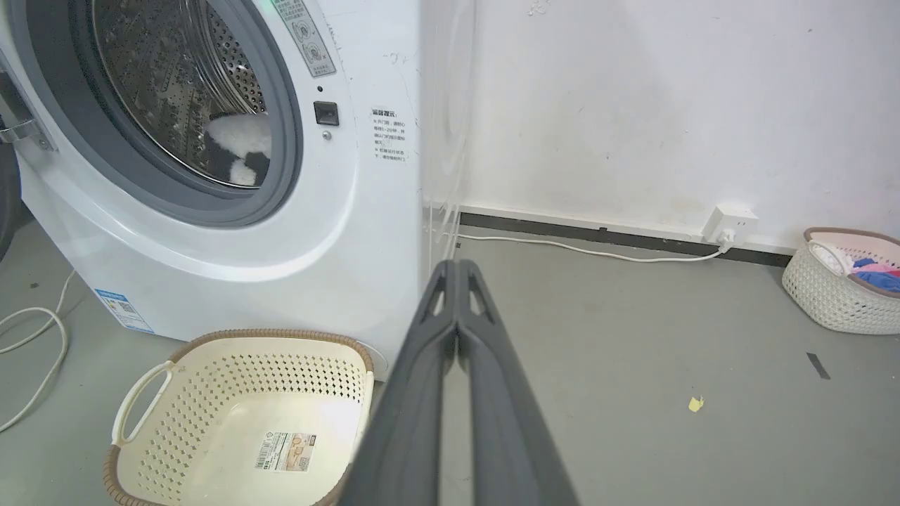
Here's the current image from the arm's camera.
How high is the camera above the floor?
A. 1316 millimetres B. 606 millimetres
B. 606 millimetres
